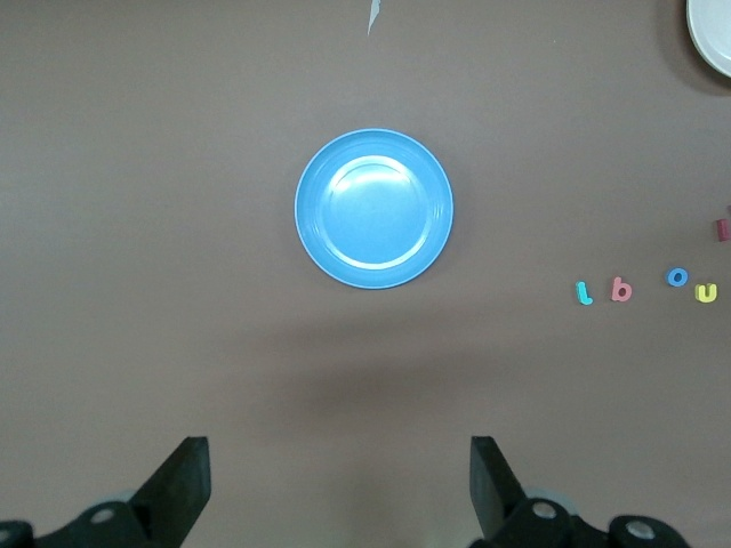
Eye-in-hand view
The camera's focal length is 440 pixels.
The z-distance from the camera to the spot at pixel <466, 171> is 22.2 inches.
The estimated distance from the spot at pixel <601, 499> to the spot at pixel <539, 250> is 14.6 inches.
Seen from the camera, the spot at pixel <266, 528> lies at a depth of 25.2 inches.
